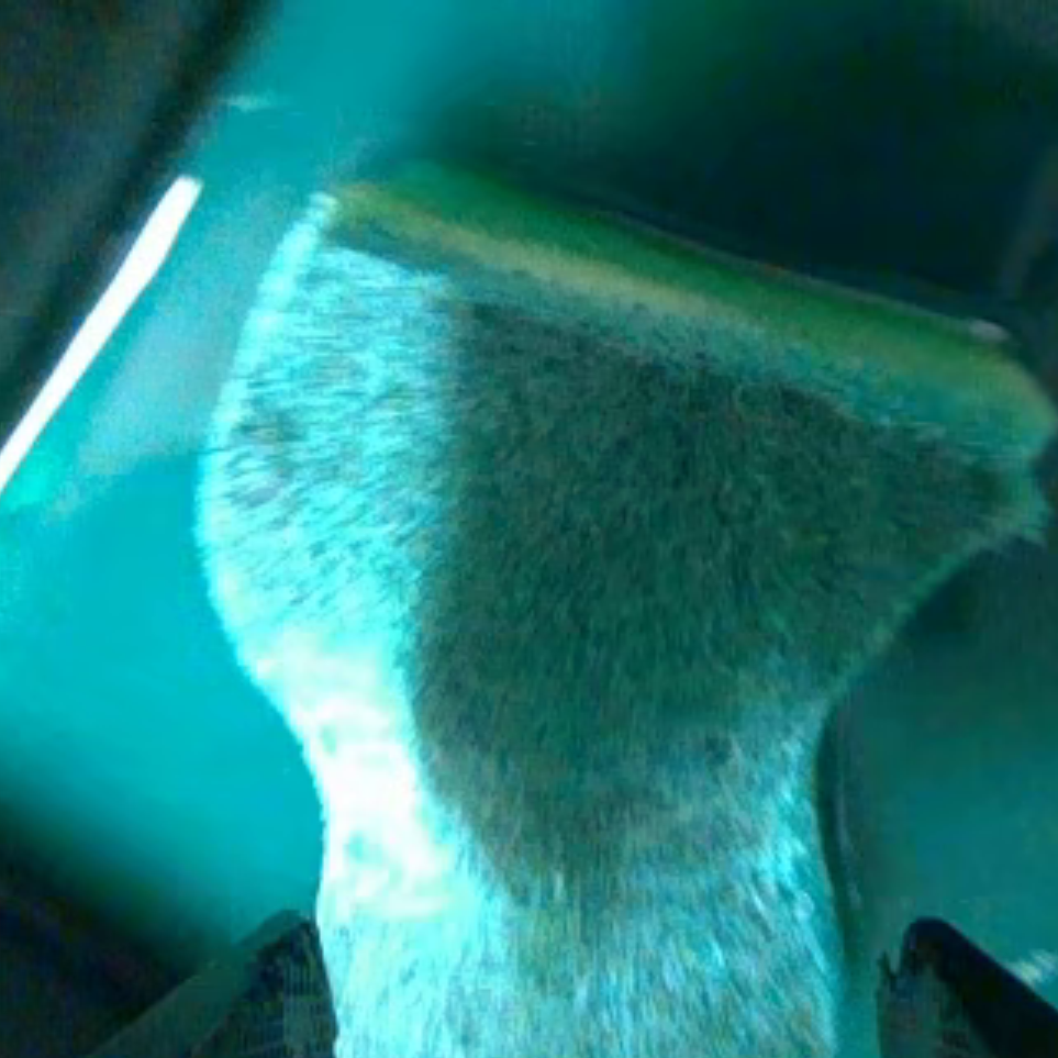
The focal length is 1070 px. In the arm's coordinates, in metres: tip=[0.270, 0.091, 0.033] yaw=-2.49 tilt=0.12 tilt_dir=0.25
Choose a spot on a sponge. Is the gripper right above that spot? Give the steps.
Sponge: pixel (601, 594)
Where the gripper would land: (618, 853)
Gap right in the picture ≈ -0.002 m
Gap up in the picture ≈ 0.028 m
Picture right, in the arm's axes = (cos(yaw), sin(yaw)) = (cos(-2.49), sin(-2.49)) = (-0.795, -0.606)
Picture up, in the arm's axes = (-sin(yaw), cos(yaw)) = (0.606, -0.795)
Move = gap right × picture right + gap up × picture up = -0.002 × (-0.795, -0.606) + 0.028 × (0.606, -0.795) = (0.019, -0.021) m
Goal = tip + move = (0.270, 0.091) + (0.019, -0.021) = (0.289, 0.070) m
Distance to move = √(0.019² + (-0.021)²) = 0.028 m
Lined up (within 0.02 m)? 0.028 ≥ 0.02, so no
